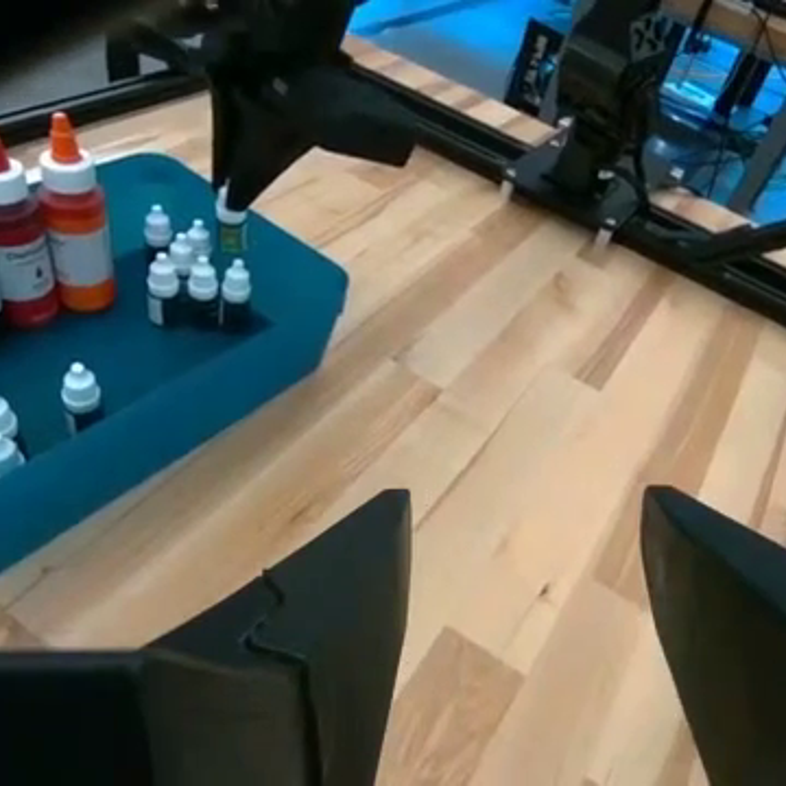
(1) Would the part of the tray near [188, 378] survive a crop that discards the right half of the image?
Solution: Yes
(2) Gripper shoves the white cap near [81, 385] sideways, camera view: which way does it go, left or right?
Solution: Left
